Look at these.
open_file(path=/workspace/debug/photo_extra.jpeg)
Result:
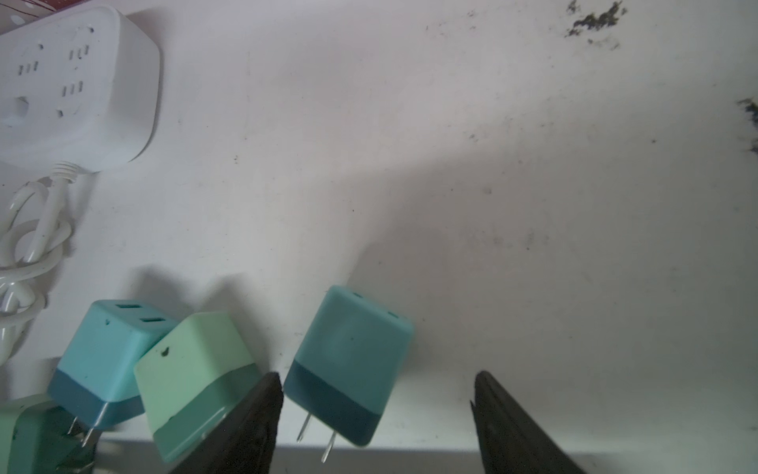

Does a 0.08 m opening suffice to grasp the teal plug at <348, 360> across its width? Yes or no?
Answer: Yes
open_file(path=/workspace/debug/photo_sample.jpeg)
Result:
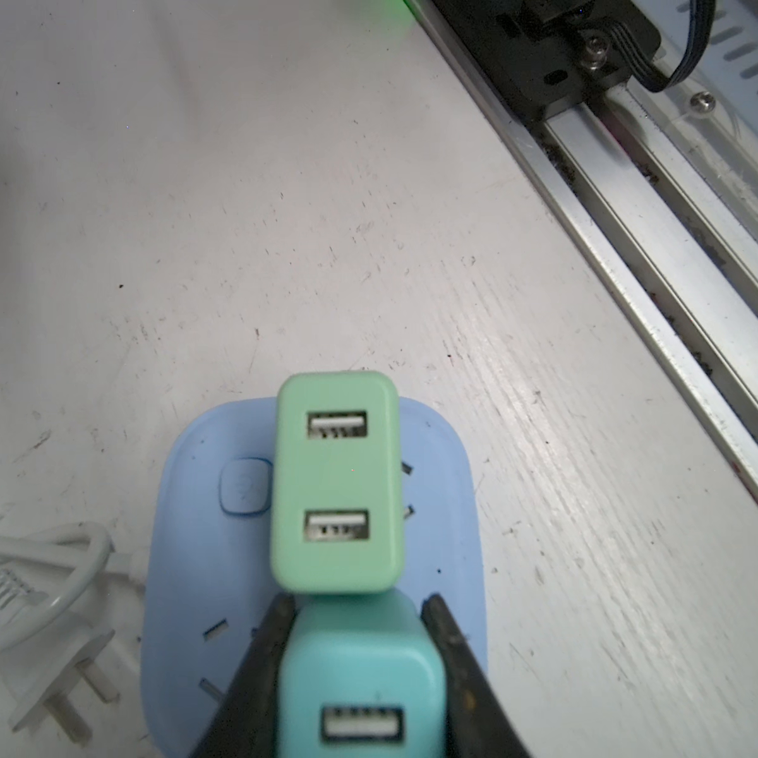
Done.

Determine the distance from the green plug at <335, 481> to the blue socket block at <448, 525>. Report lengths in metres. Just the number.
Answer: 0.055
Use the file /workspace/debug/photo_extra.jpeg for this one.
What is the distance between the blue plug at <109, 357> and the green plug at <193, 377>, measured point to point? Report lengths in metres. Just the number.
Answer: 0.051
